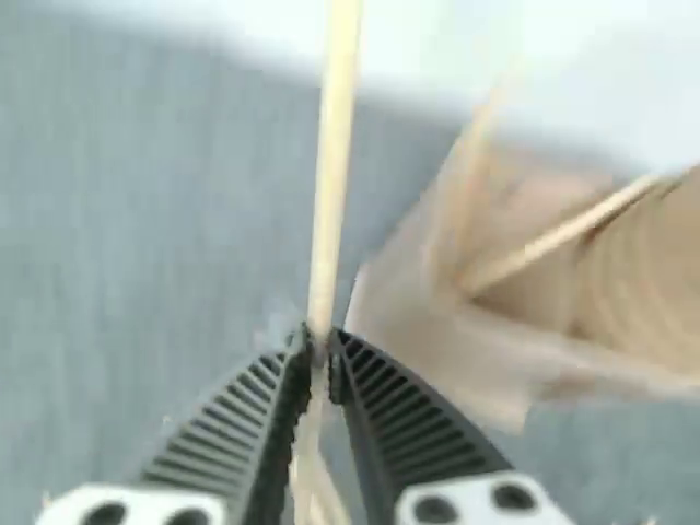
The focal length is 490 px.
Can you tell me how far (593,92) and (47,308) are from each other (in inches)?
15.79

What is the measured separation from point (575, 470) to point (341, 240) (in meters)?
0.23

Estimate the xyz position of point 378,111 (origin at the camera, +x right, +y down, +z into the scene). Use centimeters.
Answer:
(2.3, -11.9, 38.2)

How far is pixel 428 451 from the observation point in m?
0.09

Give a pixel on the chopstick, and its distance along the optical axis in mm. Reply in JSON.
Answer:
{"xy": [334, 163], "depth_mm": 104}

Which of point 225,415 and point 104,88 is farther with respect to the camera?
point 104,88

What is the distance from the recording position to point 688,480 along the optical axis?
0.36 metres

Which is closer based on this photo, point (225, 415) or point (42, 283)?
point (225, 415)

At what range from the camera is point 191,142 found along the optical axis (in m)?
0.34

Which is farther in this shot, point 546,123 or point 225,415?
point 546,123

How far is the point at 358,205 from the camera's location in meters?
0.36

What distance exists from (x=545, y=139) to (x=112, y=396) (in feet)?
1.22

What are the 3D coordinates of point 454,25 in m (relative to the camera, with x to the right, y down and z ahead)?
(0.071, -0.160, 0.332)

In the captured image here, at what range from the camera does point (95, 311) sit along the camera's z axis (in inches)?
11.78

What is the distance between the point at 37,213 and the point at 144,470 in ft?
0.94

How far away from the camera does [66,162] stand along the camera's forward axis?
318mm

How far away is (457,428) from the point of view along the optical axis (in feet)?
0.29

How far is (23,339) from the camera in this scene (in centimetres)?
28.7

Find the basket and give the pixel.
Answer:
(492, 307)
